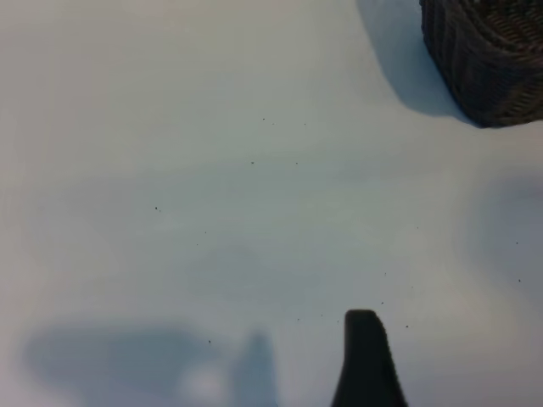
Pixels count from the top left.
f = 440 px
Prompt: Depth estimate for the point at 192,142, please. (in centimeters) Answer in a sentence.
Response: The point at 192,142 is at a depth of 38.1 cm.

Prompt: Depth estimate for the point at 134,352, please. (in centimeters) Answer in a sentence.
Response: The point at 134,352 is at a depth of 30.1 cm.

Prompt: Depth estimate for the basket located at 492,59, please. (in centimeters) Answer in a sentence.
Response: The basket located at 492,59 is at a depth of 31.7 cm.

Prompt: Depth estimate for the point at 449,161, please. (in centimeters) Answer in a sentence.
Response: The point at 449,161 is at a depth of 37.6 cm.

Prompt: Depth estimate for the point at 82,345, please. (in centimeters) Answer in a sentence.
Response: The point at 82,345 is at a depth of 30.3 cm.

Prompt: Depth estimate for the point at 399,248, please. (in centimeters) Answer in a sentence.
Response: The point at 399,248 is at a depth of 33.8 cm.

